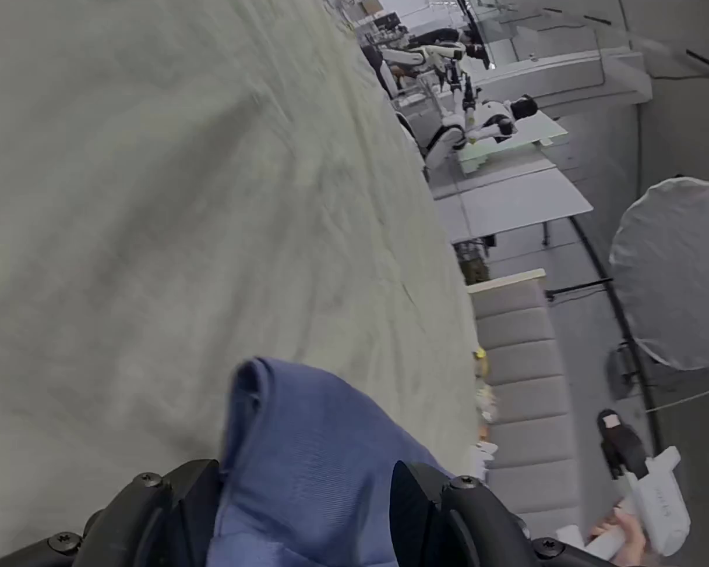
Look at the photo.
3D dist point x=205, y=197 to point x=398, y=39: 516.2 cm
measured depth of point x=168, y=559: 5.3 cm
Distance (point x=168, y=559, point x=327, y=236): 21.0 cm
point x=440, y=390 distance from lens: 49.7 cm
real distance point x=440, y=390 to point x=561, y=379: 87.9 cm
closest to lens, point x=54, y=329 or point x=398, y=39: point x=54, y=329
